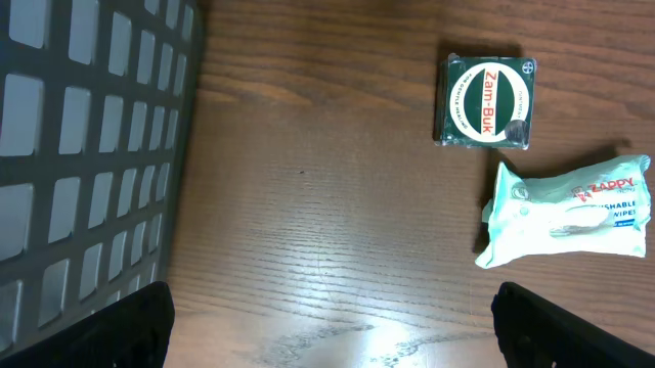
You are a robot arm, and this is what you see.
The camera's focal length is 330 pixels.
### Which is farther from the spot the photo was taken from, the surface at column 114, row 124 or the surface at column 493, row 105?
The surface at column 493, row 105.

### Check which of the surface at column 477, row 36 and the surface at column 166, row 318 is farther from the camera.
The surface at column 477, row 36.

### Please report the distance between the lens and the surface at column 162, row 283.
0.094m.

### Distance from the surface at column 162, row 283 to the surface at column 477, row 36?
0.266m.

### Compute the depth of the surface at column 636, row 237 in camera coordinates.
0.230m.

### I'd like the distance from the camera to the surface at column 411, row 328.
0.278m.

